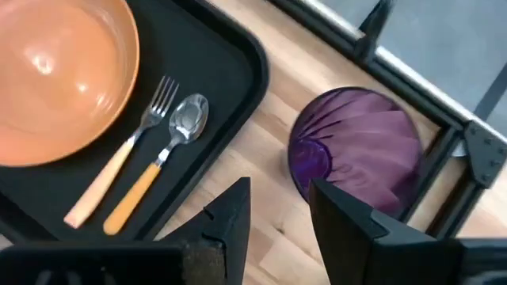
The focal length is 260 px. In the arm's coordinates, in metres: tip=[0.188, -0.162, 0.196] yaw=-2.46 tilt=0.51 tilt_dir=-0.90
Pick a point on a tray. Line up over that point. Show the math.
Tray: pixel (198, 47)
Where the gripper would land: (266, 183)
Gap right in the image ≈ -0.089 m
Gap up in the image ≈ 0.175 m
Image right, in the arm's axes = (cos(yaw), sin(yaw)) = (cos(-2.46), sin(-2.46)) = (-0.777, -0.630)
Image up, in the arm's axes = (-sin(yaw), cos(yaw)) = (0.630, -0.777)
Move = gap right × image right + gap up × image up = -0.089 × (-0.777, -0.630) + 0.175 × (0.630, -0.777) = (0.179, -0.080) m
New position = tip + move = (0.188, -0.162) + (0.179, -0.080) = (0.367, -0.242) m
Length of the move = √(0.179² + (-0.080)²) = 0.196 m
Already lined up (within 0.02 m)? 0.196 ≥ 0.02, so no
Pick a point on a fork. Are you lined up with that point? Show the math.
Fork: pixel (155, 111)
Where the gripper would land: (266, 183)
Gap right in the image ≈ -0.139 m
Gap up in the image ≈ 0.089 m
Image right, in the arm's axes = (cos(yaw), sin(yaw)) = (cos(-2.46), sin(-2.46)) = (-0.777, -0.630)
Image up, in the arm's axes = (-sin(yaw), cos(yaw)) = (0.630, -0.777)
Move = gap right × image right + gap up × image up = -0.139 × (-0.777, -0.630) + 0.089 × (0.630, -0.777) = (0.164, 0.018) m
New position = tip + move = (0.188, -0.162) + (0.164, 0.018) = (0.352, -0.144) m
Length of the move = √(0.164² + 0.018²) = 0.165 m
Lined up (within 0.02 m)? 0.165 ≥ 0.02, so no
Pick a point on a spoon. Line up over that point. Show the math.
Spoon: pixel (188, 117)
Where the gripper would land: (266, 183)
Gap right in the image ≈ -0.093 m
Gap up in the image ≈ 0.078 m
Image right, in the arm's axes = (cos(yaw), sin(yaw)) = (cos(-2.46), sin(-2.46)) = (-0.777, -0.630)
Image up, in the arm's axes = (-sin(yaw), cos(yaw)) = (0.630, -0.777)
Move = gap right × image right + gap up × image up = -0.093 × (-0.777, -0.630) + 0.078 × (0.630, -0.777) = (0.121, -0.002) m
New position = tip + move = (0.188, -0.162) + (0.121, -0.002) = (0.309, -0.164) m
Length of the move = √(0.121² + (-0.002)²) = 0.121 m
Already lined up (within 0.02 m)? 0.121 ≥ 0.02, so no
